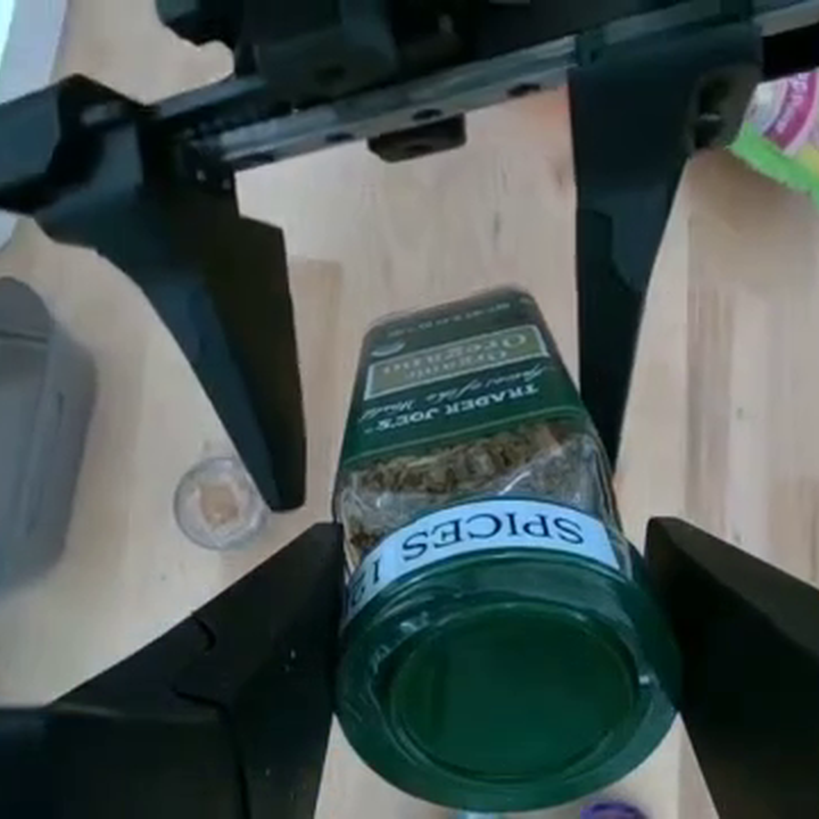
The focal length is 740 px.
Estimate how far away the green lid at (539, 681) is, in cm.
8.7
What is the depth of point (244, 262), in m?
0.172
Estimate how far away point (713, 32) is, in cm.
11.5
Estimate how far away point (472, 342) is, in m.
0.141
